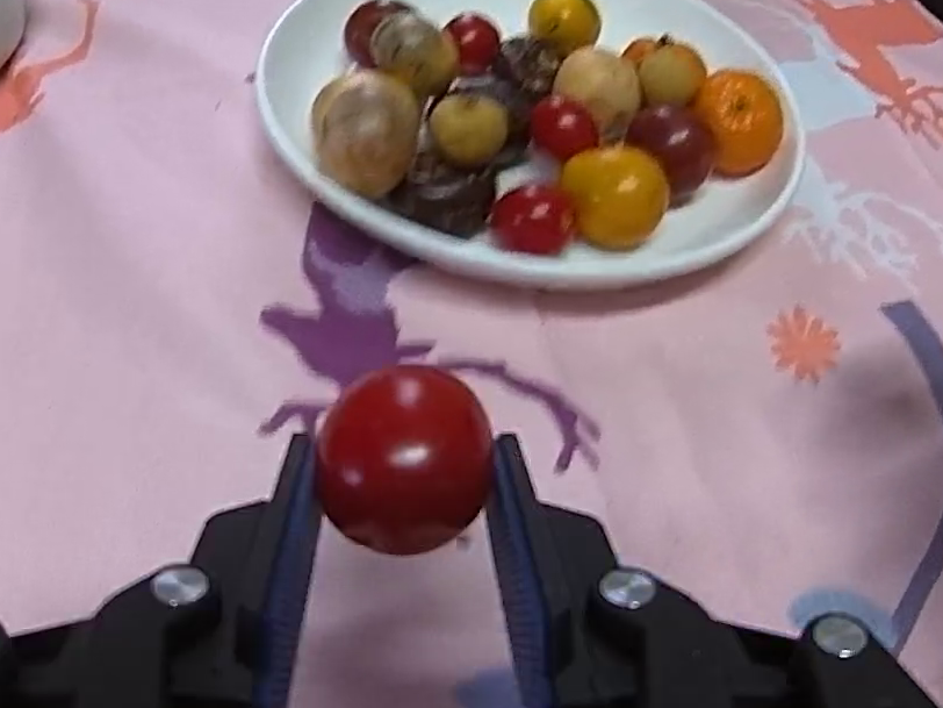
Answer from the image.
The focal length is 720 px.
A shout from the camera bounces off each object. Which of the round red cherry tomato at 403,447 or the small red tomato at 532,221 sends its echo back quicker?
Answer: The round red cherry tomato.
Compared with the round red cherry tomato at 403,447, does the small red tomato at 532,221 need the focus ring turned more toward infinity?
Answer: Yes.
